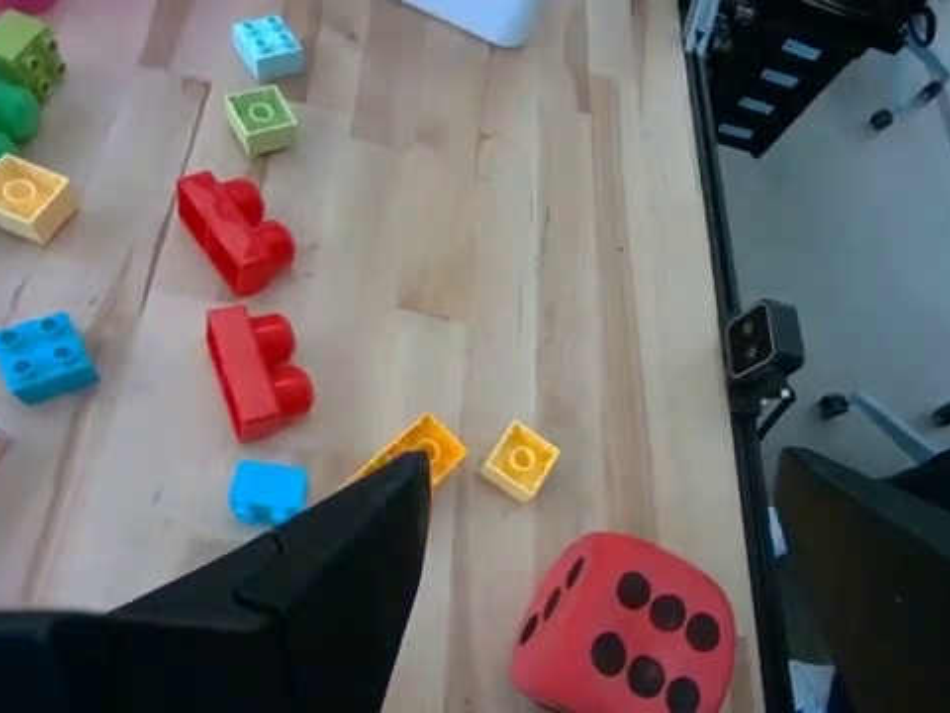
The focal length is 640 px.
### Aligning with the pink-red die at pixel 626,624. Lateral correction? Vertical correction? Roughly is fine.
right by 23 millimetres, down by 147 millimetres

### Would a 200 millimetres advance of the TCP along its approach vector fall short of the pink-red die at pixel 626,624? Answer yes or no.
no

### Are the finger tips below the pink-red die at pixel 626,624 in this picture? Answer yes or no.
no

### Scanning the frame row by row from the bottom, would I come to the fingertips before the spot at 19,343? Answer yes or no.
yes

